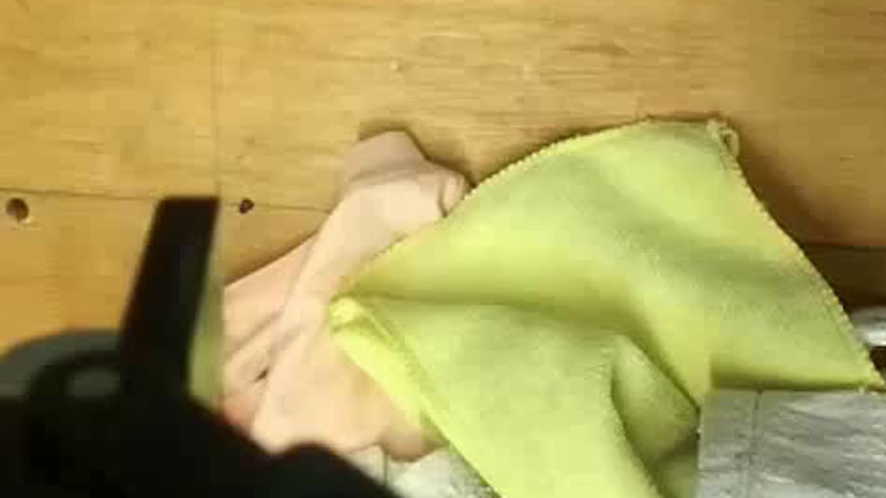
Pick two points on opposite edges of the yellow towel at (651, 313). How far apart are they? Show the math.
True span ~ 11.8 cm
Endpoints: (457, 450), (776, 226)
Span in pixels = sqrt((776 - 457)**2 + (450 - 226)**2) = 390 px
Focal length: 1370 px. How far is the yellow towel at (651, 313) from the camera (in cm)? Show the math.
Depth = focal length * true span / span in pixels = 1370 * 11.8 / 390 = 41.5 cm
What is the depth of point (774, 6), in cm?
43.5
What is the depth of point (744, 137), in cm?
44.7
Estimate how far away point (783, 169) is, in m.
0.446
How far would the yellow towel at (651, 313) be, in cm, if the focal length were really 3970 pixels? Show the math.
Depth = focal length * true span / span in pixels = 3970 * 11.8 / 390 = 120.1 cm
